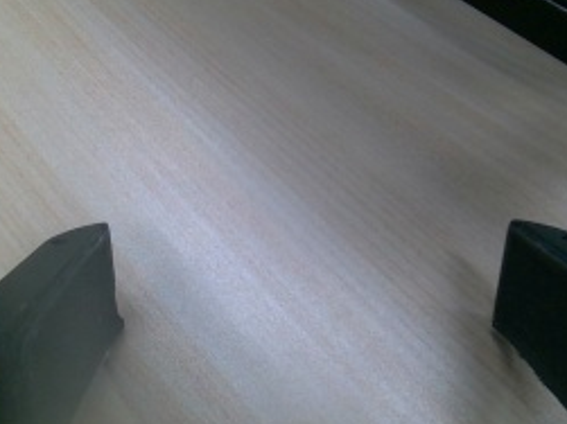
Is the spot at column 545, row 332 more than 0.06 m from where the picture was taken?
Yes

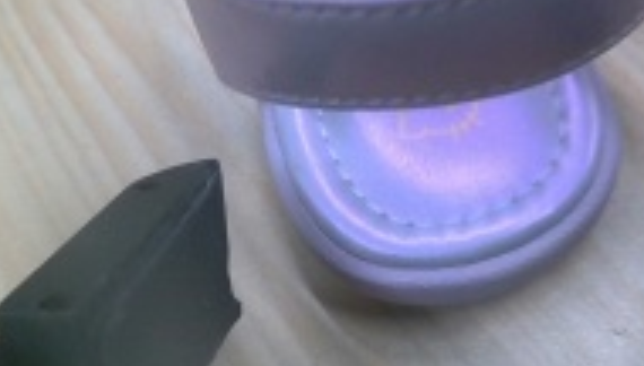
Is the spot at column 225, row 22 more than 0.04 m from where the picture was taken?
Yes

